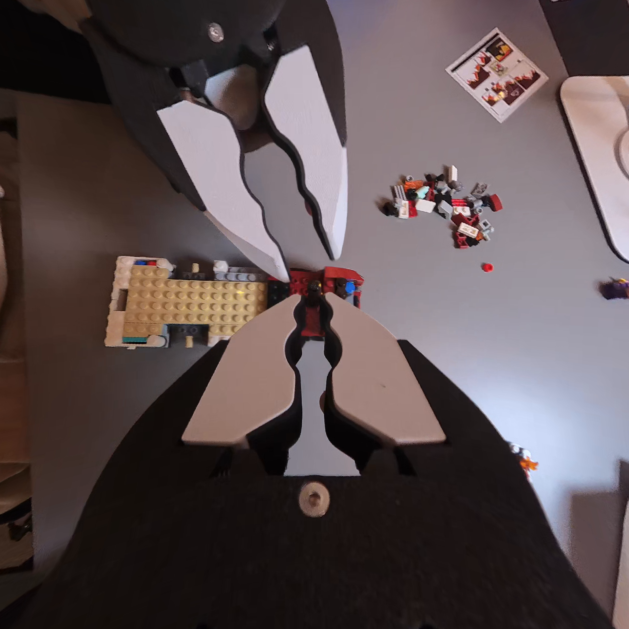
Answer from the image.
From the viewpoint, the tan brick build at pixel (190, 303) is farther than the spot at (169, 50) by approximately 8.9 centimetres.
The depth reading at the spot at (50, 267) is 20.0 centimetres.
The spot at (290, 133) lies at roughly 12.1 centimetres from the camera.
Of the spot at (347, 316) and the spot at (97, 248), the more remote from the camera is the spot at (97, 248).
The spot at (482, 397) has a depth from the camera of 22.3 centimetres.
